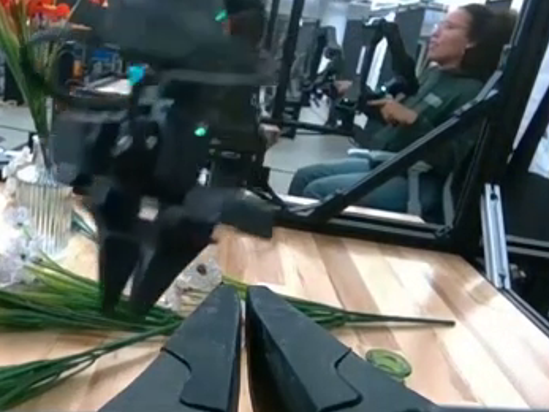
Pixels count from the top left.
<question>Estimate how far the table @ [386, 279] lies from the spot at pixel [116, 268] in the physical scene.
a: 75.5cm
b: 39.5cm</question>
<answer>b</answer>
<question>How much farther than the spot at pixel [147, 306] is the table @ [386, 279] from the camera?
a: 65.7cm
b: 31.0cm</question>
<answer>b</answer>
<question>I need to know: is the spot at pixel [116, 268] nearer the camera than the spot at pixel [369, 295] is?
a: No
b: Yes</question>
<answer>b</answer>
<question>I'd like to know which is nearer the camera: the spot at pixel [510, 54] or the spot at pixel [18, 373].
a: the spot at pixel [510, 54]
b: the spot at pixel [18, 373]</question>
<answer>b</answer>
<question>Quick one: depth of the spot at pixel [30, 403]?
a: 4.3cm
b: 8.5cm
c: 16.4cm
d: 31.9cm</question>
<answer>d</answer>
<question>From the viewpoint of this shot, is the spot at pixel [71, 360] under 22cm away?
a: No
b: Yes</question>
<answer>a</answer>
